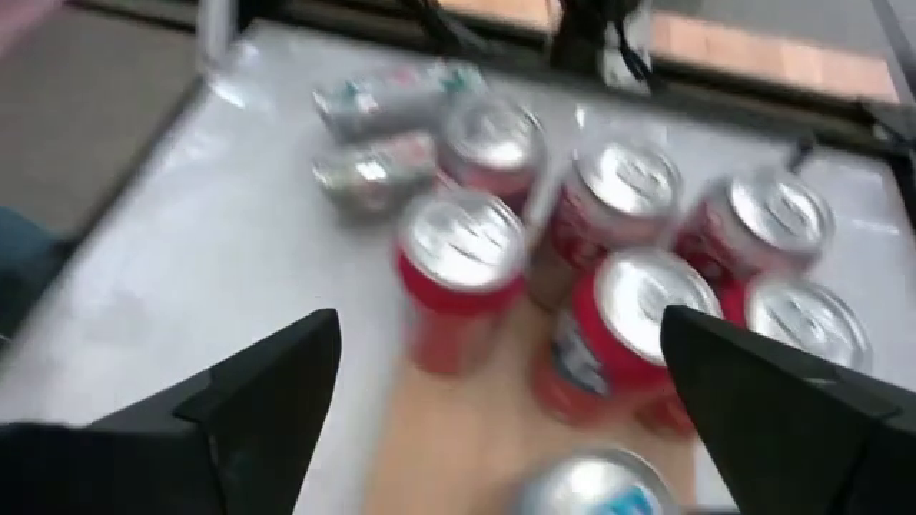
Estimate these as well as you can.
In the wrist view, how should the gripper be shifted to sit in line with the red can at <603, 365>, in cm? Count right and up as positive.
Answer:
[+5.5, -5.9]
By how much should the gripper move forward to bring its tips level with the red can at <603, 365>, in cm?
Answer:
7.8
